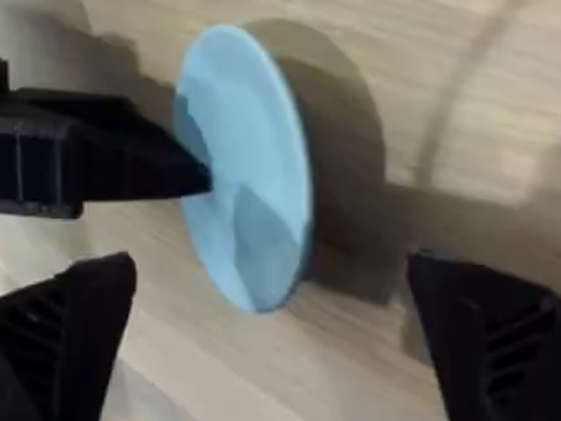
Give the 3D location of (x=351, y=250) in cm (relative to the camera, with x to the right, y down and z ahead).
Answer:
(3.0, 1.7, 25.3)

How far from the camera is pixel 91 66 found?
1.032 feet

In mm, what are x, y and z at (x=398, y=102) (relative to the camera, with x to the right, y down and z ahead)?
(44, -40, 227)

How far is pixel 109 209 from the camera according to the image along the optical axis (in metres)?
0.334

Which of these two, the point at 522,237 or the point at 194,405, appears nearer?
the point at 522,237

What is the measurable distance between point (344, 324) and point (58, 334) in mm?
139

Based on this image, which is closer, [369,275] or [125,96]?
[369,275]

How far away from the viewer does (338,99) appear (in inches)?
9.46

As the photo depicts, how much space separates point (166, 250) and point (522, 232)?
178 mm

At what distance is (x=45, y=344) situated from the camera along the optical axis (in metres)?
0.155

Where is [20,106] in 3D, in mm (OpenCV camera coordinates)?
(-107, -43, 245)

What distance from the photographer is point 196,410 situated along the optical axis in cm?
33.6

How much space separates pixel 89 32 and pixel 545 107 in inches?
8.76

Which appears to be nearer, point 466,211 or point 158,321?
point 466,211

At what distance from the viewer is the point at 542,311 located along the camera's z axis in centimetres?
15.8

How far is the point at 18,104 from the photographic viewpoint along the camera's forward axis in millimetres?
250

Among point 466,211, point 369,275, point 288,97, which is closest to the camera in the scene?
point 288,97

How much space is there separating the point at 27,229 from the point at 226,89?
0.210 meters

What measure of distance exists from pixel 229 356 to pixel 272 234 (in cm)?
10.7

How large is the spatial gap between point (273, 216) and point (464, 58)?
8.7 cm

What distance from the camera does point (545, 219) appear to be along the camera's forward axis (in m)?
0.208

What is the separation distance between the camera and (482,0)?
0.202 meters

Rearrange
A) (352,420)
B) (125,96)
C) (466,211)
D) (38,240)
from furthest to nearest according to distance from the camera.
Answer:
(38,240) > (125,96) > (352,420) > (466,211)
